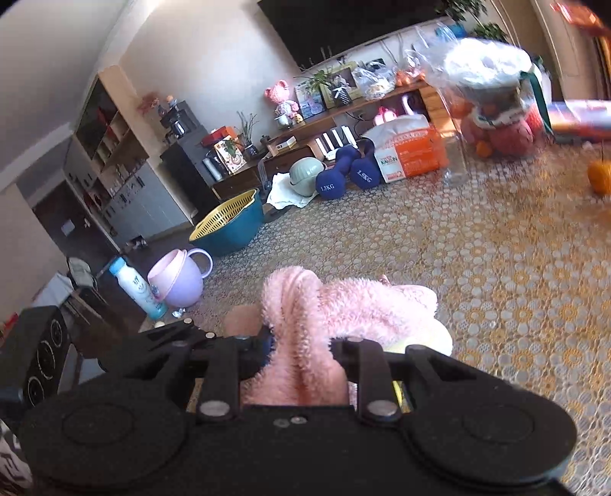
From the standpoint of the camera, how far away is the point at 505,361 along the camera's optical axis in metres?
0.177

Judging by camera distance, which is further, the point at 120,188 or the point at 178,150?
the point at 120,188

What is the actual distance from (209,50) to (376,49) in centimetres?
141.4

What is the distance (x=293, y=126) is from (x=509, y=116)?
1853mm

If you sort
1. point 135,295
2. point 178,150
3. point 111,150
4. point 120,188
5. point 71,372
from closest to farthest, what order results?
point 71,372 < point 135,295 < point 178,150 < point 111,150 < point 120,188

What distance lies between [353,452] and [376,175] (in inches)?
20.43

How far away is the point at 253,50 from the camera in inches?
69.31

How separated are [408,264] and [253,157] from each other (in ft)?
7.580

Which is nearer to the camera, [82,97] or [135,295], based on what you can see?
[135,295]

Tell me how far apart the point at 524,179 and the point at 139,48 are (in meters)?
3.375

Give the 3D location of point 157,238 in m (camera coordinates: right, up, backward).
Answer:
(-2.088, 0.326, -3.763)

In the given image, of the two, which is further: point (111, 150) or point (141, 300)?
point (111, 150)

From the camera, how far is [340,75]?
164.6 cm

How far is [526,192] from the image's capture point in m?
0.296

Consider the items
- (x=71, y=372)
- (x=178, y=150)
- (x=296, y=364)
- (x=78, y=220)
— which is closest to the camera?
(x=296, y=364)

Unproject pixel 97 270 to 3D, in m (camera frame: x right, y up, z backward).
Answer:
(-3.496, -0.172, -4.002)

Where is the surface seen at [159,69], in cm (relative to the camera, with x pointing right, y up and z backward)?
(-143.2, 193.7, -213.5)

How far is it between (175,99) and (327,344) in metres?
3.011

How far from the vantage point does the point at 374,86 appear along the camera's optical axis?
1356 millimetres

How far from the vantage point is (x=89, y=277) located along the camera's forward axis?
265.3 cm

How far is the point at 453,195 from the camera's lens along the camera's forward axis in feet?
1.250

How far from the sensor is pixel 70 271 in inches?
97.52

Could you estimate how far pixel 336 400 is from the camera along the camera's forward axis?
0.258ft
